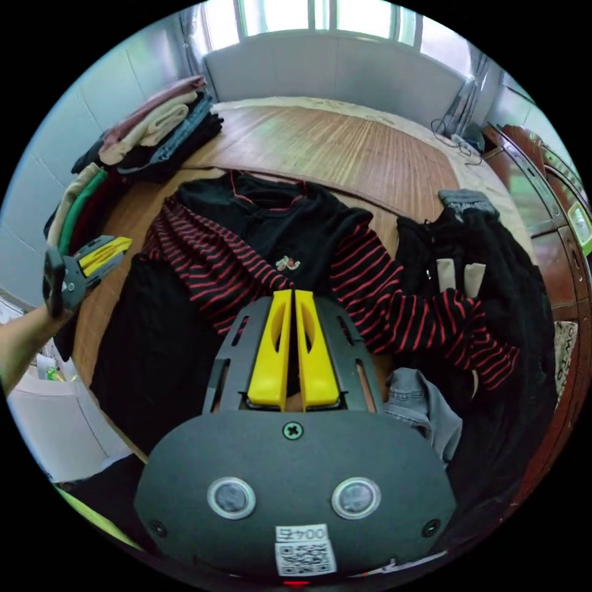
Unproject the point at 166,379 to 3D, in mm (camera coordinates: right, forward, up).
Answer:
(-187, 189, -112)

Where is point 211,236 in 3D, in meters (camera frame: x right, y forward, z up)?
(-0.133, 0.235, 0.099)

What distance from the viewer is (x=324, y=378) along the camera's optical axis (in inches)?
2.59

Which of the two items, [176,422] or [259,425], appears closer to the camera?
[259,425]

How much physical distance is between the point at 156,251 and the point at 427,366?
44.5cm

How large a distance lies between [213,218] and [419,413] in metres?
0.401

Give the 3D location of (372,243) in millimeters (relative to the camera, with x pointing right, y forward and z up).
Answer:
(111, 233, 86)

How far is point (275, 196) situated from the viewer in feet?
0.828

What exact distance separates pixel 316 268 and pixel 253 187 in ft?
0.657

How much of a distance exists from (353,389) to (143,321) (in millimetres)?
309

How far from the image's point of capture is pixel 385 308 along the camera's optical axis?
0.182 metres

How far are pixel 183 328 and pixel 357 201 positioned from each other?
0.339 metres

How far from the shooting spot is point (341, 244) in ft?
0.721

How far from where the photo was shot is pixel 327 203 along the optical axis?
0.239 metres

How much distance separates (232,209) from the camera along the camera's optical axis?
0.816ft

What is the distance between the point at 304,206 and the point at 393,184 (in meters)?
0.207

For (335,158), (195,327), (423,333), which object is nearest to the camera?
(423,333)

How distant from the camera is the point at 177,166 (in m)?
0.303

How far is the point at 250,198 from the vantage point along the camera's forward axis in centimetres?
25.3

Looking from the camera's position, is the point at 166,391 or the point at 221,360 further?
the point at 166,391

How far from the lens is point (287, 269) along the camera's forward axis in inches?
8.86

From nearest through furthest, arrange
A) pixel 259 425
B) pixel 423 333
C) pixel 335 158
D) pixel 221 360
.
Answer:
1. pixel 259 425
2. pixel 221 360
3. pixel 423 333
4. pixel 335 158

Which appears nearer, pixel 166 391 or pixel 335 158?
pixel 166 391
